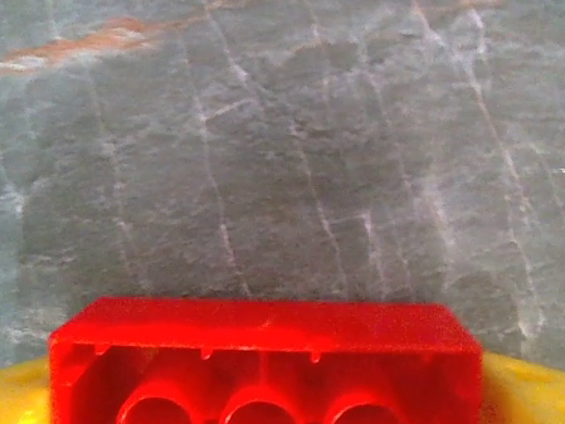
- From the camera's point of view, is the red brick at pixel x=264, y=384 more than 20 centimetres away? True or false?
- false
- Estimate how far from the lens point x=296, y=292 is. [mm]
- approximately 94 millimetres
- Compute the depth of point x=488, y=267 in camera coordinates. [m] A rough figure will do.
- approximately 0.09 metres
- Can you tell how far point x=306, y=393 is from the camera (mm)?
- approximately 83 millimetres
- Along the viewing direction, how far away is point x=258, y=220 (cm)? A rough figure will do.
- approximately 9 centimetres
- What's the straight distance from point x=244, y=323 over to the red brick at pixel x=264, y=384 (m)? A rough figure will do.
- approximately 0.01 metres
